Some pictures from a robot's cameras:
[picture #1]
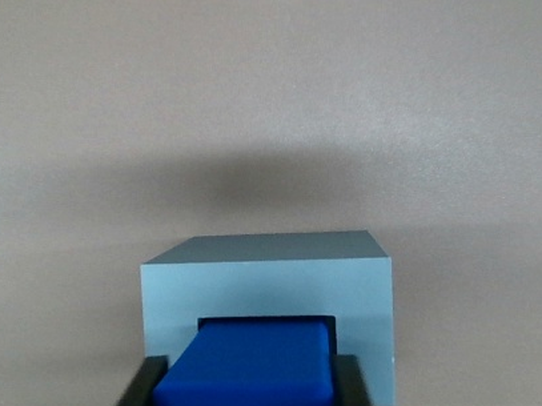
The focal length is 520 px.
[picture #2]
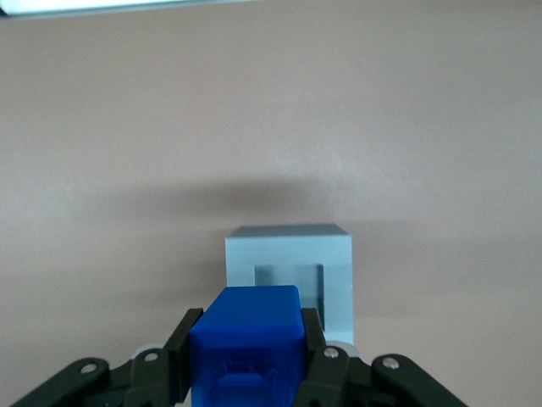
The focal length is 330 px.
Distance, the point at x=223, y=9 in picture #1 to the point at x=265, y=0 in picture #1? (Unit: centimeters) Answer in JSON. {"value_cm": 2.2}
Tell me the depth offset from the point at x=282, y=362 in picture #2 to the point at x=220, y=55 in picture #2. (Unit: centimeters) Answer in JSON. {"value_cm": 18.6}
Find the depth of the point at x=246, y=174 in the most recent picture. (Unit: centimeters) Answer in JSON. {"value_cm": 31.2}
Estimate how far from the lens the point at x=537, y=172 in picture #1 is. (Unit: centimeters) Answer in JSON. {"value_cm": 25.2}
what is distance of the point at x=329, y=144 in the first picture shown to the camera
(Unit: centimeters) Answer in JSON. {"value_cm": 25.9}
